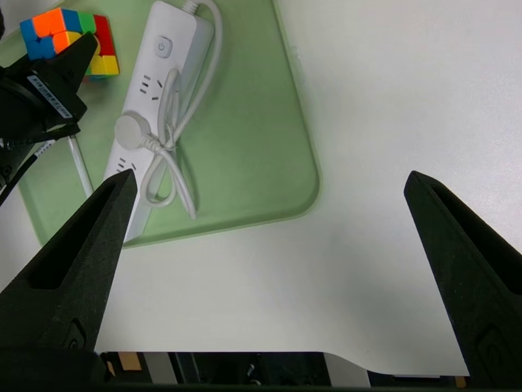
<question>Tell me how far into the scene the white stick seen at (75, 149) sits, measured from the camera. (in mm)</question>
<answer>409 mm</answer>
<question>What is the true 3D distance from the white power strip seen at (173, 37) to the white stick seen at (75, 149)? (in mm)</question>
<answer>192 mm</answer>
